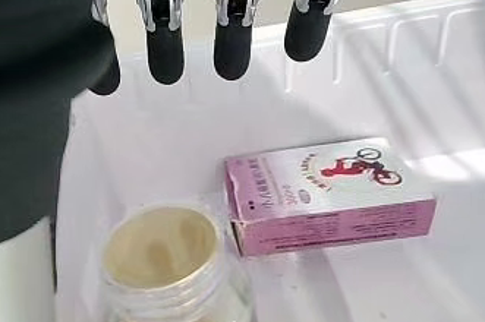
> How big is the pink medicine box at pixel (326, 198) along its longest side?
It measures roughly 0.111 metres.
